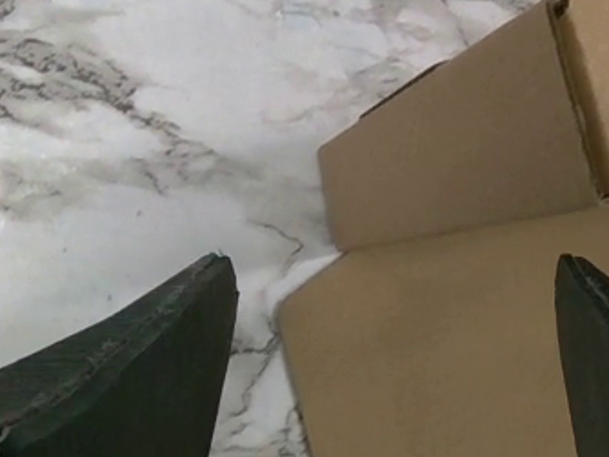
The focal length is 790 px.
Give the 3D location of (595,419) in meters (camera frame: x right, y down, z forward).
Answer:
(0.042, 0.028, 0.111)

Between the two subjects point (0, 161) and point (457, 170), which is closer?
point (457, 170)

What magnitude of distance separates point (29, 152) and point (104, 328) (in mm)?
117

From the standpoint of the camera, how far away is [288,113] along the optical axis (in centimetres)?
23.2

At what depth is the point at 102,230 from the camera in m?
0.22

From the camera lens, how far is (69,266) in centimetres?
21.8

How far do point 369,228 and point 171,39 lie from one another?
0.08 metres

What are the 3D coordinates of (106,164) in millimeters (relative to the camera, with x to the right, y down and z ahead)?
(-51, -17, 220)

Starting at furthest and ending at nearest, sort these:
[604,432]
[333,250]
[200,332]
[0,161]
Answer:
1. [333,250]
2. [0,161]
3. [200,332]
4. [604,432]

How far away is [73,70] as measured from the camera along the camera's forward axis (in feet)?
0.72

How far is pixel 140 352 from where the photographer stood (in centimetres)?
10.4

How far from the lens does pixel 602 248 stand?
0.824 ft

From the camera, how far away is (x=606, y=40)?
0.10 meters

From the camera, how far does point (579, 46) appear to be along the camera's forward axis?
104mm

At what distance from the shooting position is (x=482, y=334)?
9.55 inches

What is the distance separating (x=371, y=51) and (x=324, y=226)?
55 mm

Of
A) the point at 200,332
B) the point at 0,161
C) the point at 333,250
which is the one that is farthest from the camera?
the point at 333,250

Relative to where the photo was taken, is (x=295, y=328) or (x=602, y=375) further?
(x=295, y=328)

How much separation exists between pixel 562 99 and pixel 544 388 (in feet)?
0.53

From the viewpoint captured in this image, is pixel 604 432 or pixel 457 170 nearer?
pixel 604 432

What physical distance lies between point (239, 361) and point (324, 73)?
0.09 m

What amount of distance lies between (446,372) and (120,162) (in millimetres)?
112

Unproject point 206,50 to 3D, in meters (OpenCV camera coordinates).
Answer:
(-0.027, -0.050, 0.226)
